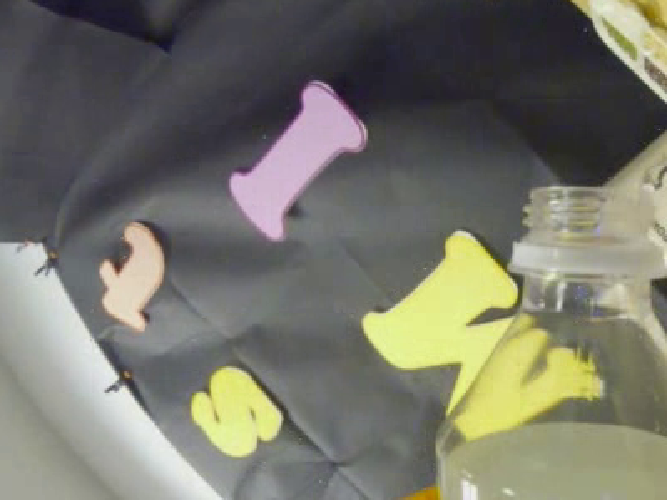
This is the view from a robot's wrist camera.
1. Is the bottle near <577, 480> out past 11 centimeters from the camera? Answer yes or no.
No.
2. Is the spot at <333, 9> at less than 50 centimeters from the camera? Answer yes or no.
No.
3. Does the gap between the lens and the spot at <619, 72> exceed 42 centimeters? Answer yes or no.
Yes.
